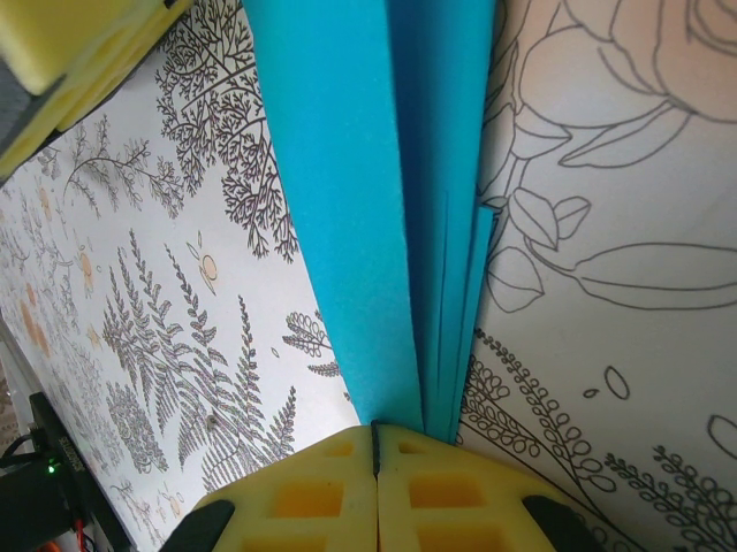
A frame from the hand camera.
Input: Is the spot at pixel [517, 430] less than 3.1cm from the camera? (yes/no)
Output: no
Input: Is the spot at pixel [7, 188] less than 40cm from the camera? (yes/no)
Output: yes
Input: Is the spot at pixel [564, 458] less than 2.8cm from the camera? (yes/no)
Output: no
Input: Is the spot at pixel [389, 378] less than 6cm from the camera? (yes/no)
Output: no
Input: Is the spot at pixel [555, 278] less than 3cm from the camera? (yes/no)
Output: no
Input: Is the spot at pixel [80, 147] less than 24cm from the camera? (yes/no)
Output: yes
